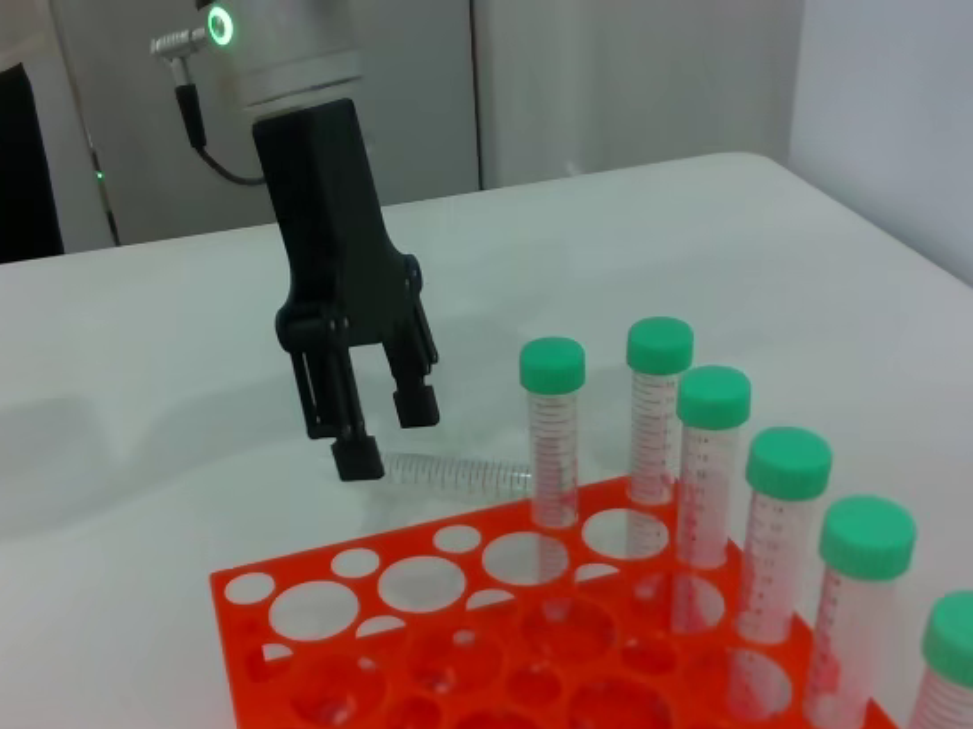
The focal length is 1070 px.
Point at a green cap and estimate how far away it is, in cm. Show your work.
Location: (868, 532)
Endpoints: (857, 579), (877, 498)
Apparent span = sqrt((877 - 857)^2 + (579 - 498)^2) = 83 px
Physical span ≈ 2.2 cm
Depth = focal length * physical span / apparent span = 1070 * 2.2 / 83 = 28.4 cm
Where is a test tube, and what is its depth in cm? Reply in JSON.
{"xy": [714, 400], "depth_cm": 32.4}
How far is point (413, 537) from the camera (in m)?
0.391
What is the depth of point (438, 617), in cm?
36.3
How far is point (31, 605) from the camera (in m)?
0.460
